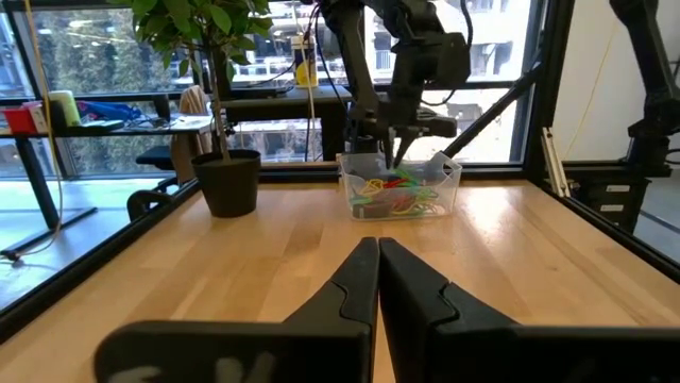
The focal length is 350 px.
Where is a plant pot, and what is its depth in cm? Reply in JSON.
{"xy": [227, 179], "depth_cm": 57.2}
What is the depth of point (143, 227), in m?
0.561
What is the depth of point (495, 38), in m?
3.019
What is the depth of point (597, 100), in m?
2.583
